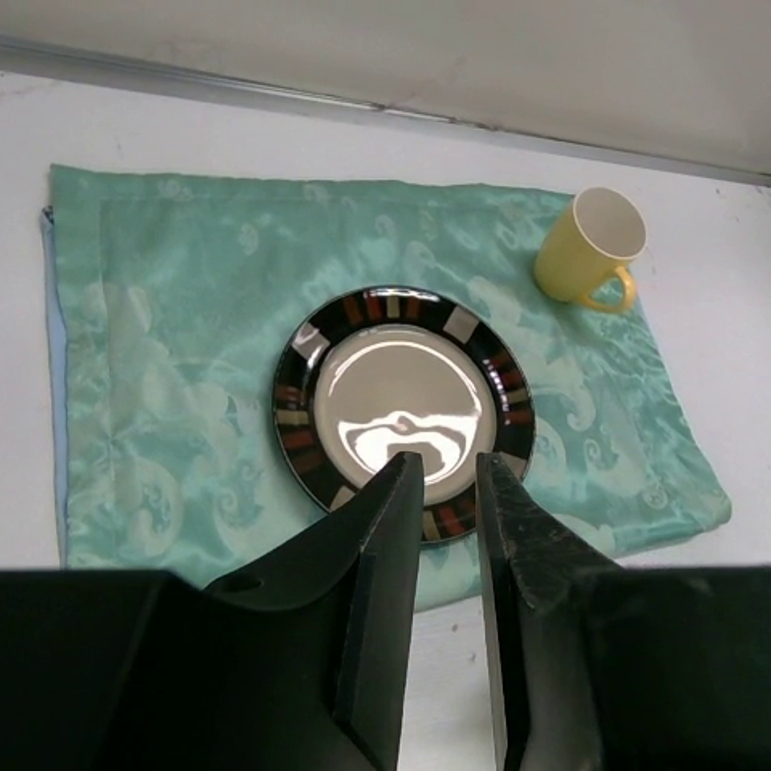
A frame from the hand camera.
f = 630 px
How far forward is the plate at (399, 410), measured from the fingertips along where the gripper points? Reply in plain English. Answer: The approach depth from the fingertips to the plate is about 9.5 inches.
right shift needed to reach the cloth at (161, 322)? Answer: Nope
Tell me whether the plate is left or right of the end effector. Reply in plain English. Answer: Horizontally, the plate is offset from the gripper to the left.
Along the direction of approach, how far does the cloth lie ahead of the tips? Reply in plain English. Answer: The along-axis distance from the fingertips to the cloth works out to 10.4 inches.
